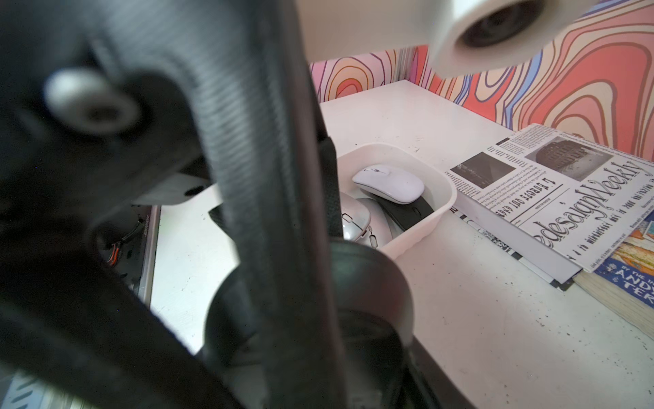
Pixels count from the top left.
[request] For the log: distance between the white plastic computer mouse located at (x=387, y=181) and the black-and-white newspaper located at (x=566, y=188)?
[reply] about 23.5 cm
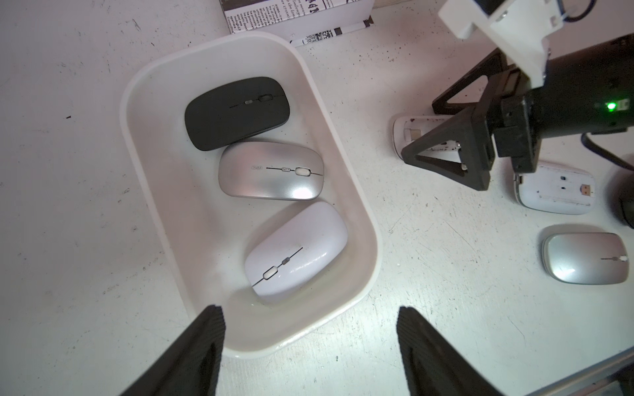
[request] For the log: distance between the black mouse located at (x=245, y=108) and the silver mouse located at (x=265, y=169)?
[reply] about 6.8 cm
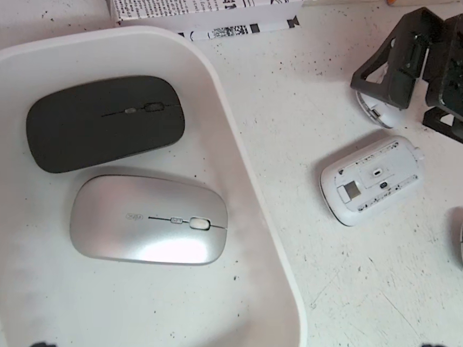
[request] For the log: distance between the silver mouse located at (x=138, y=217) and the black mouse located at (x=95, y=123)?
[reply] about 7.4 cm
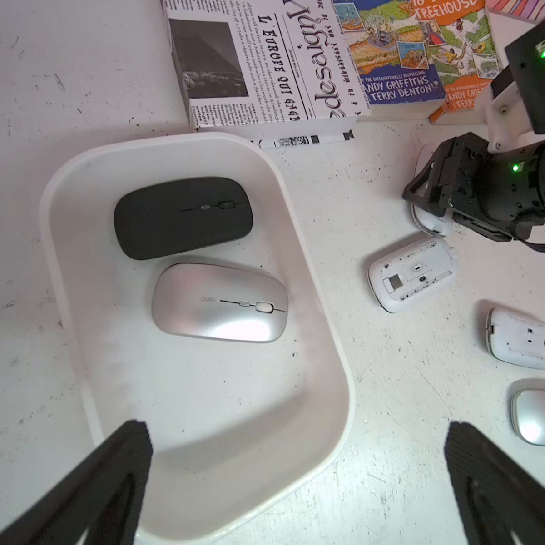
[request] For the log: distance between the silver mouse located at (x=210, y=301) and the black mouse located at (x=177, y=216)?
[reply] about 7.3 cm
